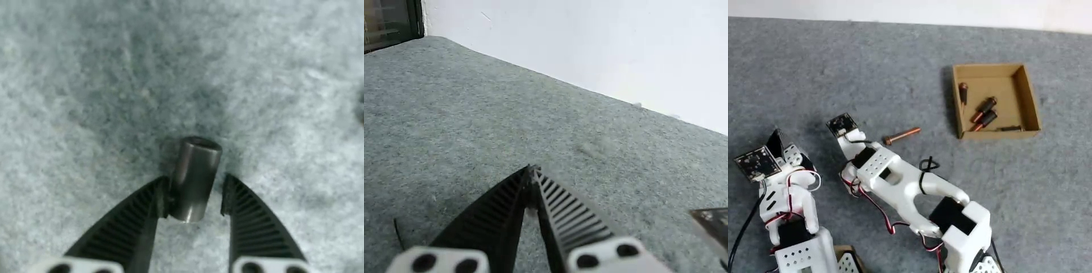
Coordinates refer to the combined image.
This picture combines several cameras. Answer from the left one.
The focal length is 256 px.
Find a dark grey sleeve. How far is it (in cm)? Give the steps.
Location: (195, 170)
Edges: (180, 220), (204, 138)
Size in the image = sqrt((204 - 180)^2 + (220 - 138)^2) = 85 px
True size: about 3.6 cm
Depth = focal length * true size / size in the image = 256 * 3.6 / 85 = 10.8 cm
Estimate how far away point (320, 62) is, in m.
0.104
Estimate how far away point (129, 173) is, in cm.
12.2
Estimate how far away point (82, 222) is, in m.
0.129
